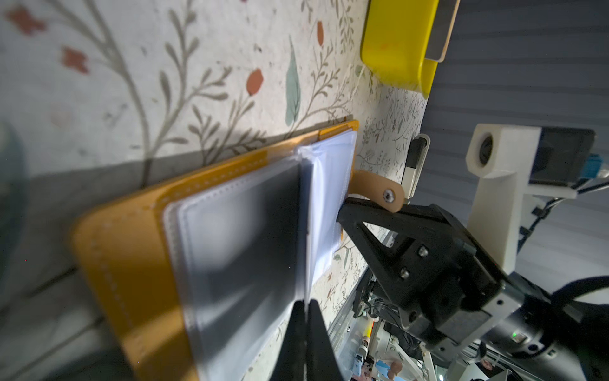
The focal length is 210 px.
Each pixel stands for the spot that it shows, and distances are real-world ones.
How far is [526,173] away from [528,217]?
37 mm

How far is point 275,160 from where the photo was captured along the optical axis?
9.2 centimetres

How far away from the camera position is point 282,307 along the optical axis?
0.13 metres

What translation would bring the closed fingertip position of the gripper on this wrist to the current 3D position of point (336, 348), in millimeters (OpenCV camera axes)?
(51, 182, 244)

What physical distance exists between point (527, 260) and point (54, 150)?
83.9 centimetres

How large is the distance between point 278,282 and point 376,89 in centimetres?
17.2

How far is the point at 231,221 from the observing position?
0.08 meters

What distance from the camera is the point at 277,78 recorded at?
0.281ft

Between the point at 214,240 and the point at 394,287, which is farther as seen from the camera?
the point at 394,287

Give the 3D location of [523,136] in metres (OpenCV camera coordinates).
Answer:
(0.125, -0.029, 0.121)

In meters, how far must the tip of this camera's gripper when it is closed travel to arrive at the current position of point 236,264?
0.04

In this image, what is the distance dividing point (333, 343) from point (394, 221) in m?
0.26

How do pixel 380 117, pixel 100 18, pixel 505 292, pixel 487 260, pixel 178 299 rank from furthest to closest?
pixel 380 117 > pixel 487 260 > pixel 505 292 > pixel 178 299 > pixel 100 18

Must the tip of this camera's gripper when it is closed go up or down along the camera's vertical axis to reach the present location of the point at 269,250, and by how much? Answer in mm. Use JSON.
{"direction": "up", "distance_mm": 24}

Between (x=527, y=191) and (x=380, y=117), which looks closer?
(x=527, y=191)

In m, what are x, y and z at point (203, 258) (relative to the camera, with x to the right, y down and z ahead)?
(-0.033, 0.021, 0.069)

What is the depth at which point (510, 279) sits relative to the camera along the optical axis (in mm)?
130

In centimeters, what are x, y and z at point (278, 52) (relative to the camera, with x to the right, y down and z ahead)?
(-1.0, -5.0, 8.3)

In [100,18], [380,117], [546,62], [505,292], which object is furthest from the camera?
[546,62]

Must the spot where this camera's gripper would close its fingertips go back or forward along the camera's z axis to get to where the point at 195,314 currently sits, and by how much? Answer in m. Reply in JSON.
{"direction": "back", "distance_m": 0.023}

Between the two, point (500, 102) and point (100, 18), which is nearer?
point (100, 18)

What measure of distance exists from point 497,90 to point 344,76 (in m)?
0.64

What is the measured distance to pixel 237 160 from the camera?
2.97 inches

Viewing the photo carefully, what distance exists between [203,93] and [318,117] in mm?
70

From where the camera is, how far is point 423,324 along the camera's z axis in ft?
0.47

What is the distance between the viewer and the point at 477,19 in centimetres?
54.4

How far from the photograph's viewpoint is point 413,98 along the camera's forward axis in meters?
0.38
